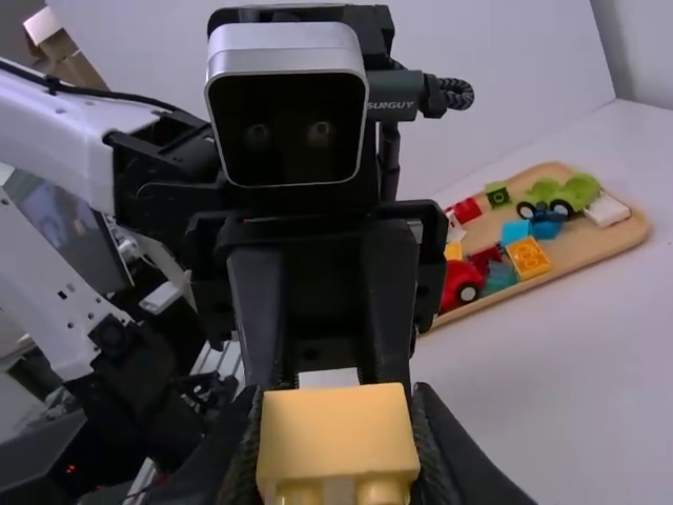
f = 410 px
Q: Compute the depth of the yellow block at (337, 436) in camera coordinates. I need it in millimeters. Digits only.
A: 81
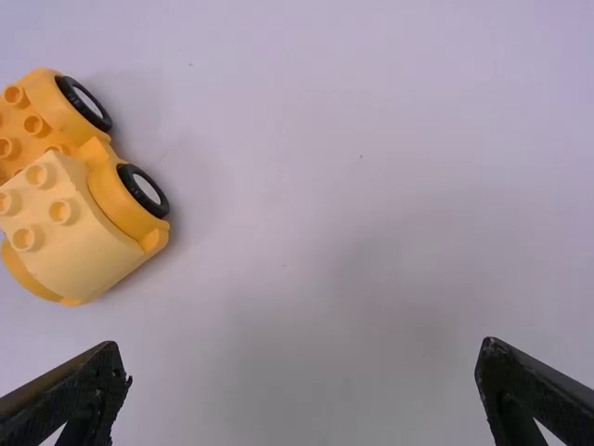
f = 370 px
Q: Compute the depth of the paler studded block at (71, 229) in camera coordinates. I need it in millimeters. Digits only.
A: 129
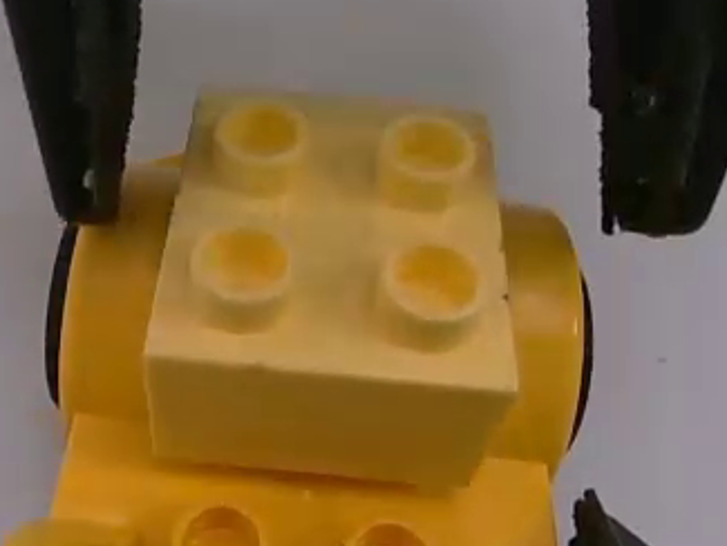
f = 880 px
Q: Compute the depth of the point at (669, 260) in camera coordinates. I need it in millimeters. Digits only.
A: 148
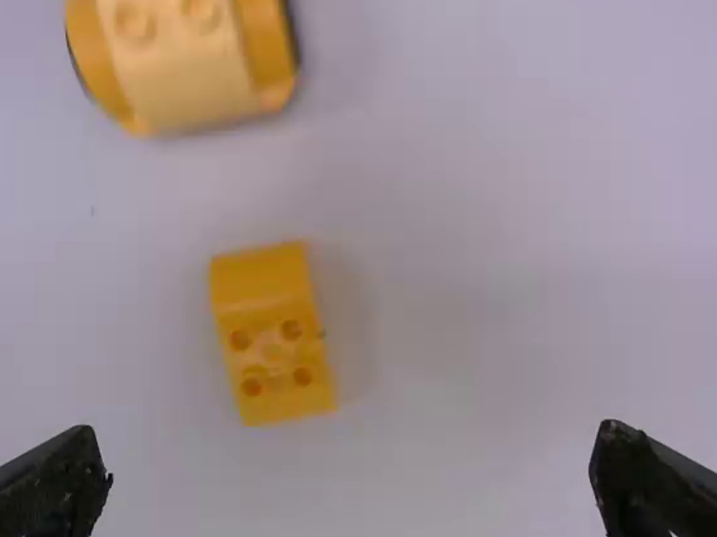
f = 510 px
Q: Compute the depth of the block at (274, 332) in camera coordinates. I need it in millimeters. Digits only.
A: 152
